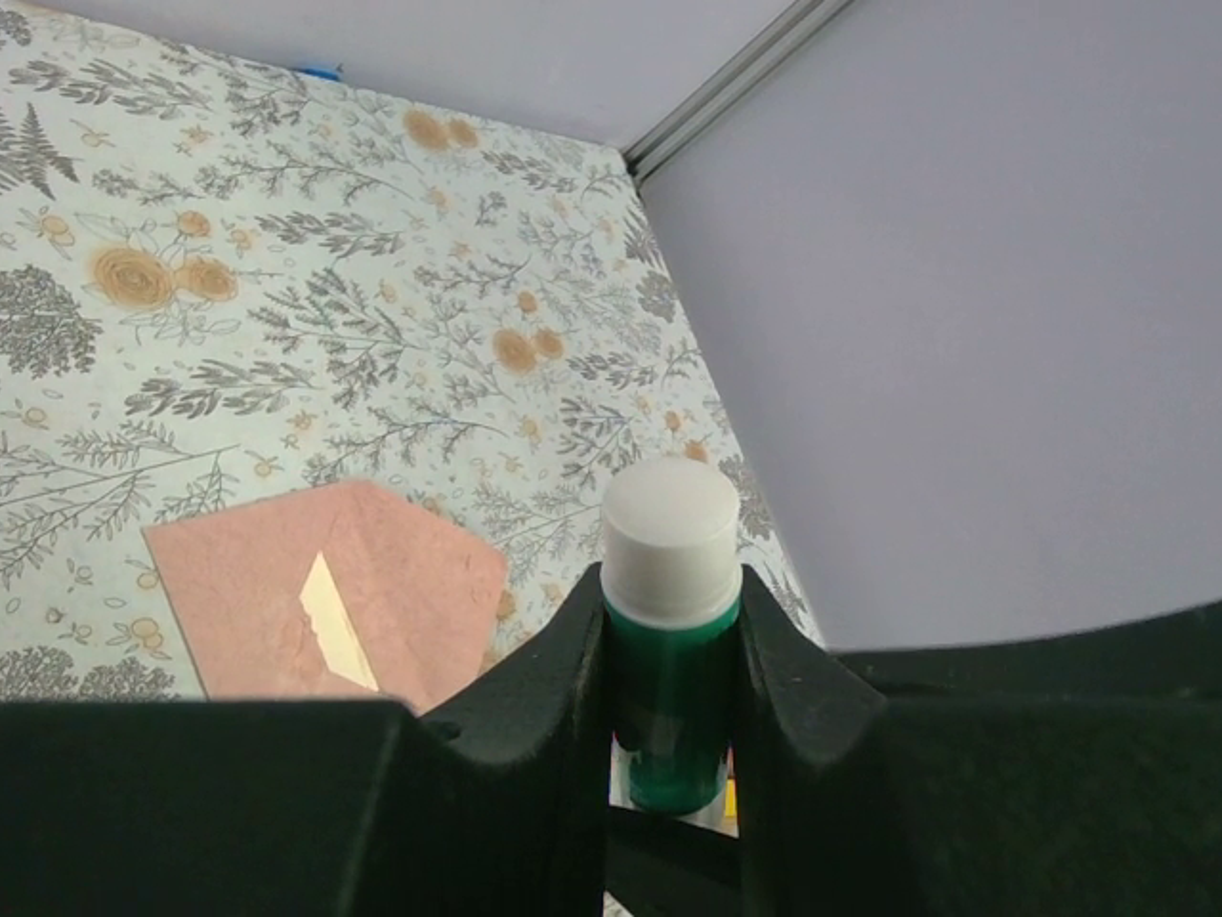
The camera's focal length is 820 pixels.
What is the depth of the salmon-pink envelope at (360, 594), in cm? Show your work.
Real size: about 19.2 cm
Endpoints: (161, 580), (496, 604)
Apparent size = sqrt((496 - 161)^2 + (604 - 580)^2) = 336 px
Depth = focal length * real size / apparent size = 820 * 19.2 / 336 = 46.9 cm
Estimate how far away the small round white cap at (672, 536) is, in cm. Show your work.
Real size: about 2.2 cm
Endpoints: (672, 457), (672, 627)
Apparent size = 627 - 457 = 170 px
Depth = focal length * real size / apparent size = 820 * 2.2 / 170 = 10.6 cm
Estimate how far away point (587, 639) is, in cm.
10.6
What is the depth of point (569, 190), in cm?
79.0
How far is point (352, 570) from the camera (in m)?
0.488
